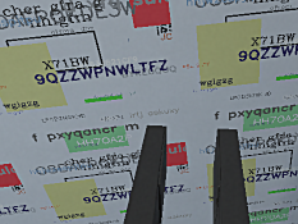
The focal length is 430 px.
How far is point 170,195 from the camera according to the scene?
0.675m

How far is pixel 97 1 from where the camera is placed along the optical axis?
1.455ft

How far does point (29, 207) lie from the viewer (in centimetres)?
68.4

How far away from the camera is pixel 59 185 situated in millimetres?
648
